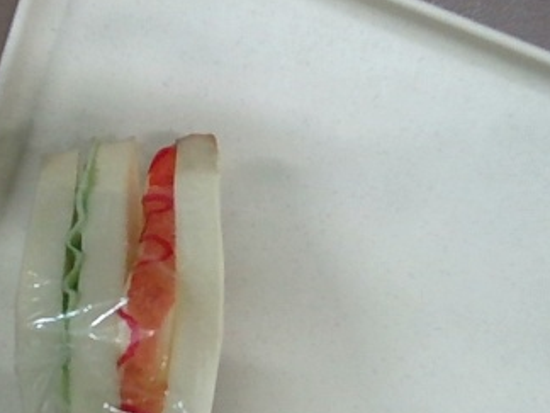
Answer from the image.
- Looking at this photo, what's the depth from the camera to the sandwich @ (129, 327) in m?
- 0.144 m
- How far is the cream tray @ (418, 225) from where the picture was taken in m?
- 0.219 m
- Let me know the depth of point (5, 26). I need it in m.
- 0.206 m
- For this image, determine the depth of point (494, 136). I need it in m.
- 0.216 m
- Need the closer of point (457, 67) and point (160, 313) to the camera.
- Point (160, 313)
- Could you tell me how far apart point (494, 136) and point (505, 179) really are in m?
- 0.014 m
